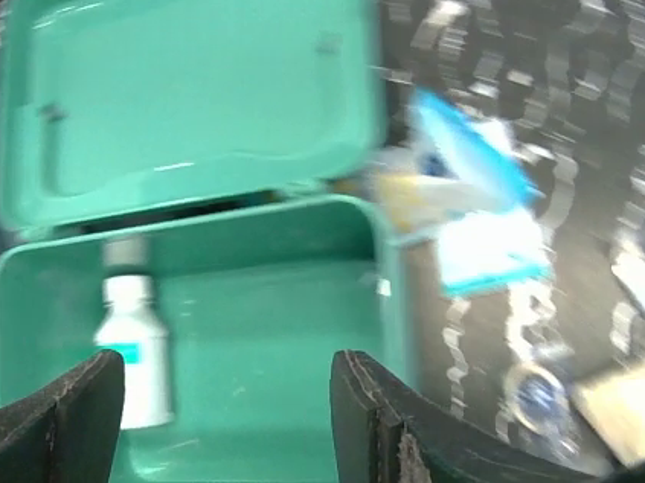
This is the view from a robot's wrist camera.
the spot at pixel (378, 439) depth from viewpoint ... 99 millimetres.
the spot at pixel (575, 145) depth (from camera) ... 370 millimetres.
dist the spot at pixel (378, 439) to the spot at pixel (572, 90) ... 331 millimetres.
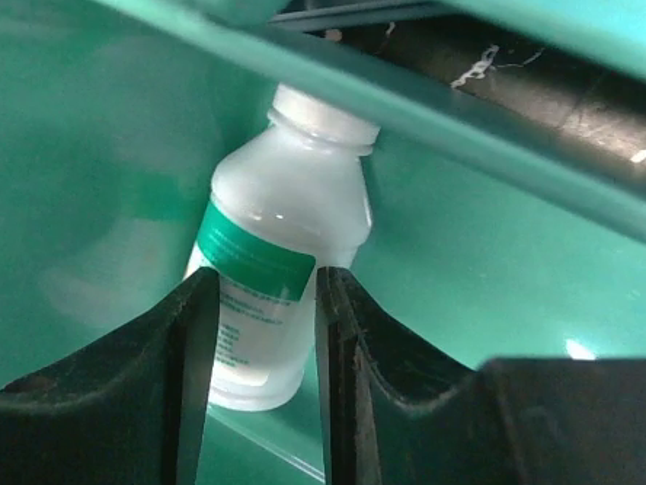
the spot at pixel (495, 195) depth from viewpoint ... 168 millimetres.
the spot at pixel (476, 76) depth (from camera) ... 162 millimetres.
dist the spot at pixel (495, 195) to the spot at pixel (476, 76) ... 35 millimetres.
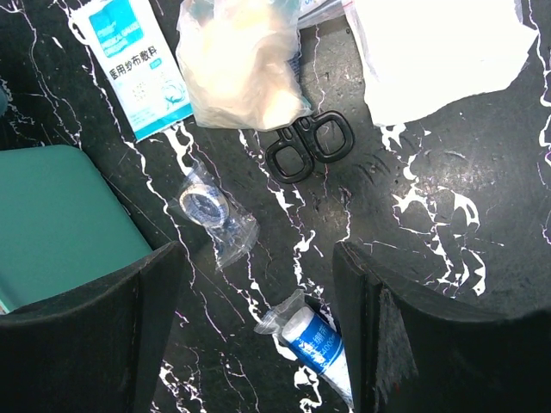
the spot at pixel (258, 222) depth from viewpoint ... 265 millimetres.
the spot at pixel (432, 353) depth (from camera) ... 61 millimetres.
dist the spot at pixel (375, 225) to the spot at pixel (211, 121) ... 136 millimetres.
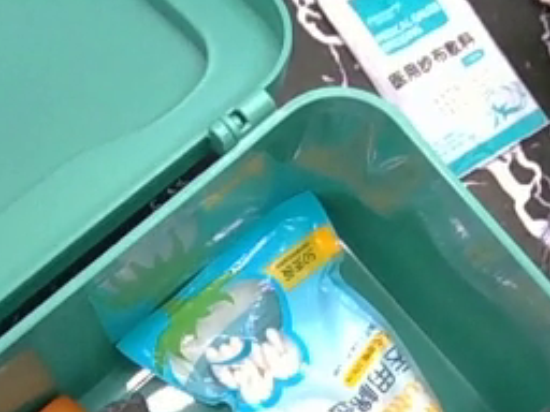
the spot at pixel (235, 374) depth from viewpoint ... 317 millimetres.
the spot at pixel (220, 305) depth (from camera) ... 320 millimetres.
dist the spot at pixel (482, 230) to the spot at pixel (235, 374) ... 122 millimetres.
